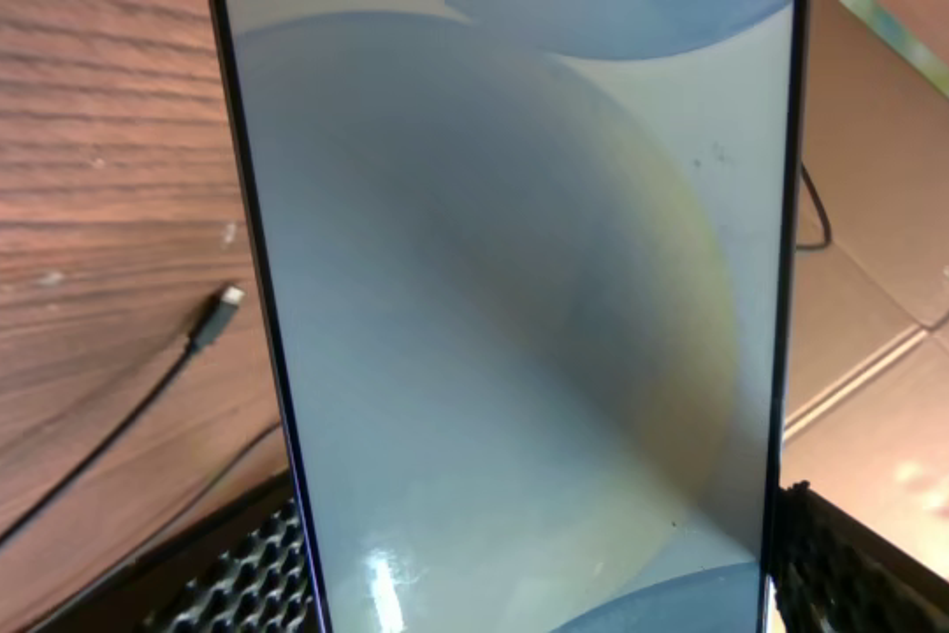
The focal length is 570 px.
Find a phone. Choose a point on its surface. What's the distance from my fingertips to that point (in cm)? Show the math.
Where the fingertips would meet: pixel (524, 519), depth ≈ 9.5 cm
Phone: pixel (519, 157), depth ≈ 7.4 cm
Ahead = object depth - fingertip depth = 7.4 - 9.5 = -2.1 cm
Right of the fingertips ≈ -0.1 cm
Down from the fingertips ≈ -5.5 cm
Distance = √(ahead² + right² + down²) = √((-2.1)² + (-0.1)² + (-5.5)²) = 5.9 cm
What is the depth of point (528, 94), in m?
0.072
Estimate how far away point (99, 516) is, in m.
0.321
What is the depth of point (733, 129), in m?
0.073
